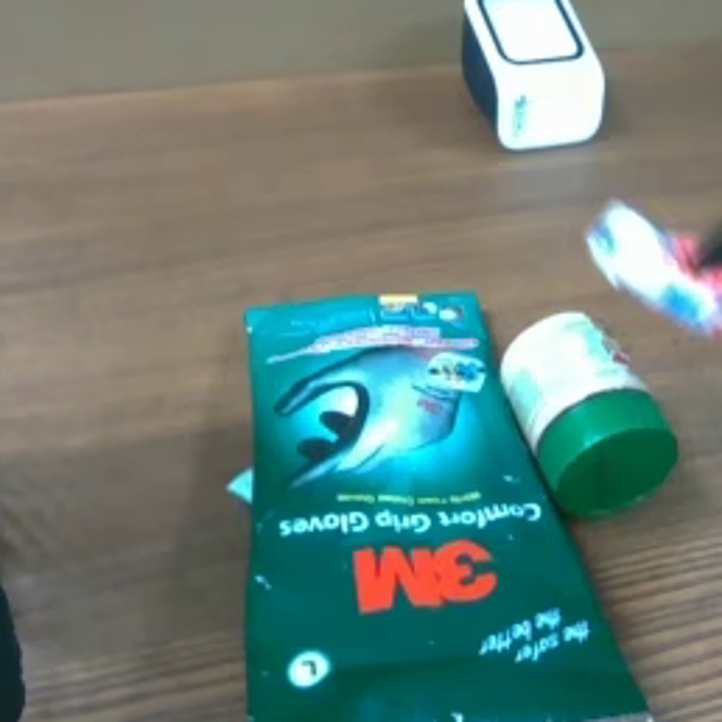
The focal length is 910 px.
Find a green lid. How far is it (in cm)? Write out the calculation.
Pixel: (605, 451)
Opposite edges: (547, 483), (667, 423)
Size in the image = √((667 - 547)² + (483 - 423)²) = 134 px
True size ≈ 6.2 cm
Distance = focal length × true size / size in the image = 910 × 6.2 / 134 = 42.1 cm
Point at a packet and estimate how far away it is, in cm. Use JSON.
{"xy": [432, 642], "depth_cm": 34.0}
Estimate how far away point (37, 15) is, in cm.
69.1
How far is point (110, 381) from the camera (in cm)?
50.4
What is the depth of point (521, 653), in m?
0.339
